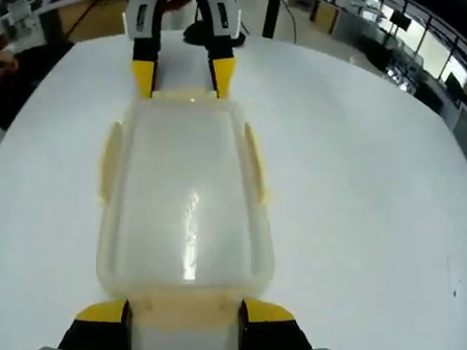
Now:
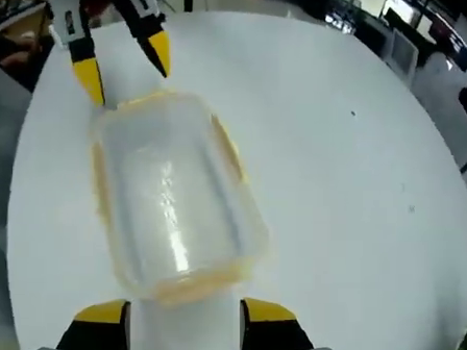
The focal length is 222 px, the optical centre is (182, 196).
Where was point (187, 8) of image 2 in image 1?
[265, 34]
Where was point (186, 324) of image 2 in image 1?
out of view
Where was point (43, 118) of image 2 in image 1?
out of view
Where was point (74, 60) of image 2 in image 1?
moved
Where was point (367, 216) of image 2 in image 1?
out of view
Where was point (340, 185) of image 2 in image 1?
out of view
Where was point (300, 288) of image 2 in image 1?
out of view
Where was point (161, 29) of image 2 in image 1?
moved
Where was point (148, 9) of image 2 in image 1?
moved
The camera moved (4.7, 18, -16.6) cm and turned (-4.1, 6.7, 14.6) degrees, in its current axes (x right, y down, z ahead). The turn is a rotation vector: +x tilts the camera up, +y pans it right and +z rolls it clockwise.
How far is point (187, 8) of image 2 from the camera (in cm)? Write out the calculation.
In image 1: (265, 34)
Lens distortion: too large to triangulate
Depth by eye ≈ 63.9 cm
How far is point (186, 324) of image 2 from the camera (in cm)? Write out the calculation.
In image 1: out of view, so can't triangulate
Depth by eye ≈ 18.3 cm
